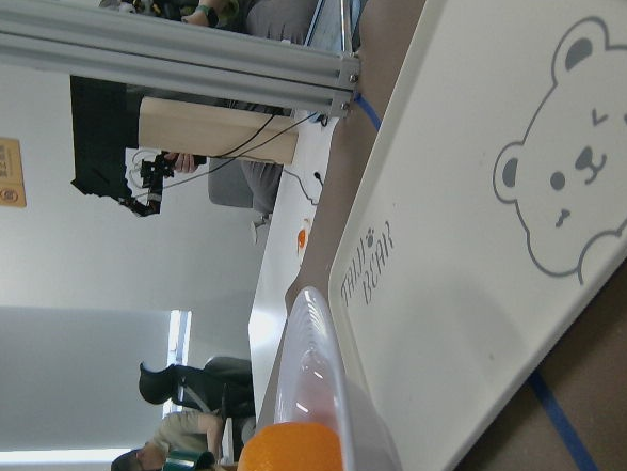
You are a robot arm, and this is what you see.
From where the picture was taken, the surface at [394, 324] is about 42.3 cm away.
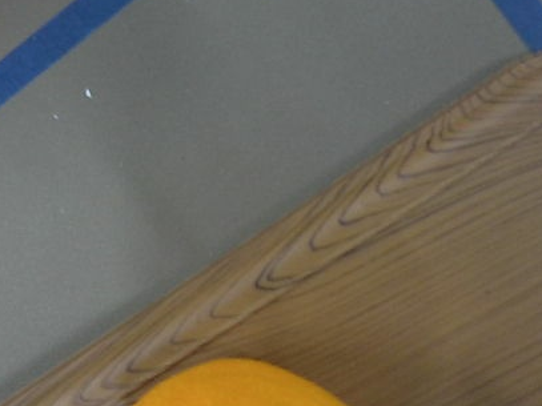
From where the picture was taken, the surface at [404, 69] is about 17.1 cm away.
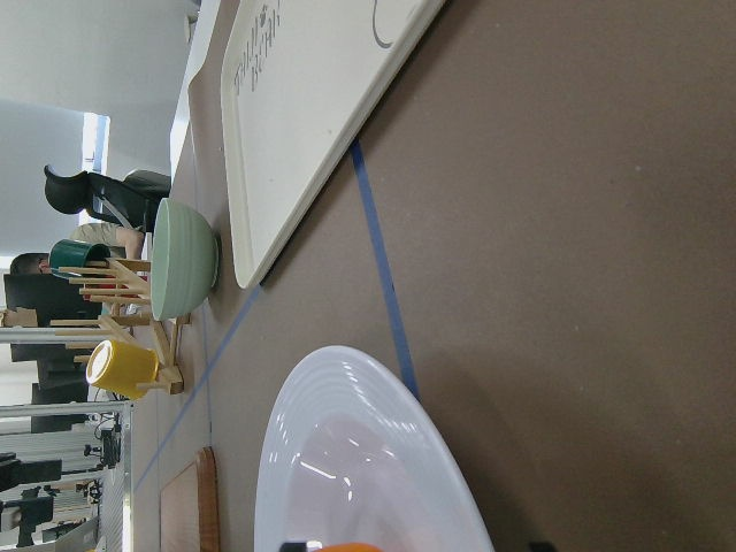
From where the picture was taken, the surface at [719, 219] is about 12.6 cm away.
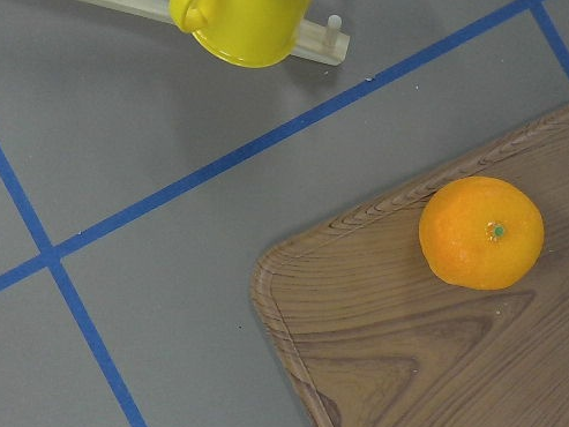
From where the picture was taken, the surface at [7, 53] is about 38.5 cm away.
